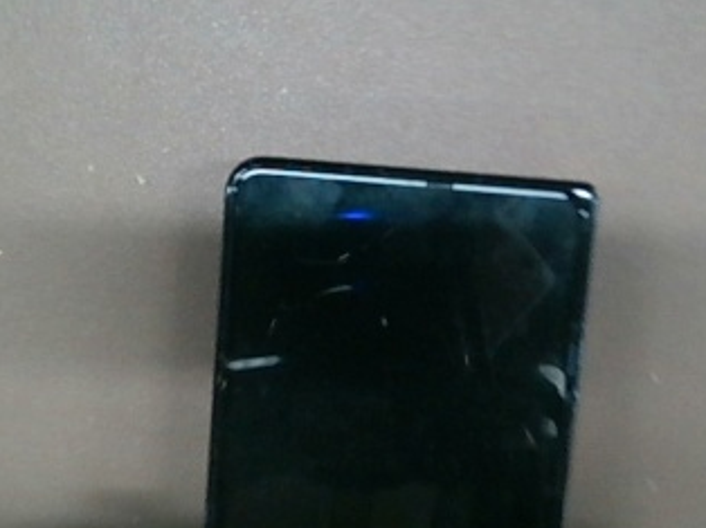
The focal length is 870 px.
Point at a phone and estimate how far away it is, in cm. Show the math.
Position in the image: (403, 304)
Endpoints: (211, 470), (563, 492)
Apparent size = sqrt((563 - 211)^2 + (492 - 470)^2) = 353 px
Physical size: about 6.5 cm
Distance = focal length * physical size / apparent size = 870 * 6.5 / 353 = 16.0 cm
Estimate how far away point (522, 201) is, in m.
0.155
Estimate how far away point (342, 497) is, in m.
0.160
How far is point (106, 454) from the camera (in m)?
0.181
